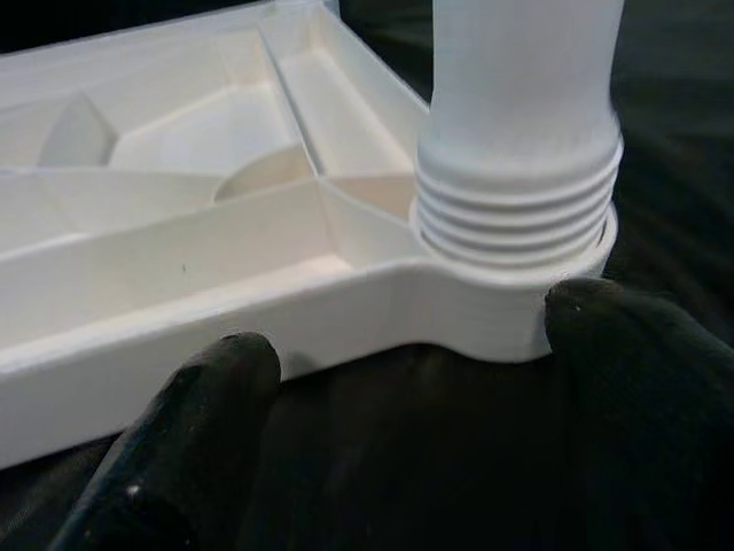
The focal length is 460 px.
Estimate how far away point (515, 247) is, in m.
0.108
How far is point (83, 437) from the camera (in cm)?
13.4
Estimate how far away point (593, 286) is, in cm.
9.4
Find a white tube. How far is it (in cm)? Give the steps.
Position in the image: (521, 144)
Edges: (423, 132), (619, 135)
Size in the image = sqrt((619 - 423)**2 + (135 - 132)**2) = 196 px
True size ~ 4.5 cm
Distance from the camera = focal length * true size / size in the image = 460 * 4.5 / 196 = 10.6 cm
